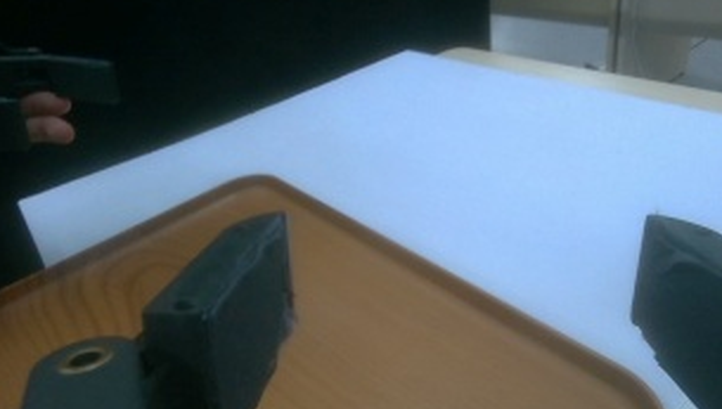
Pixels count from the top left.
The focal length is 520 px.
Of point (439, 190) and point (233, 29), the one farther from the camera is point (233, 29).
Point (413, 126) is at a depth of 20 inches.
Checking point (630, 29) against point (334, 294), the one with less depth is point (334, 294).
